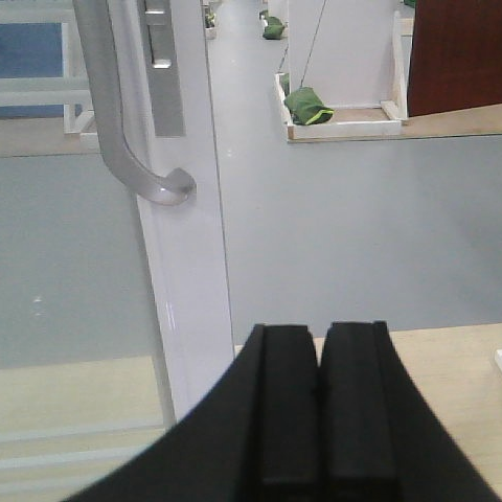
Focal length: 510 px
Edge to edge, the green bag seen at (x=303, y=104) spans 0.19 m.
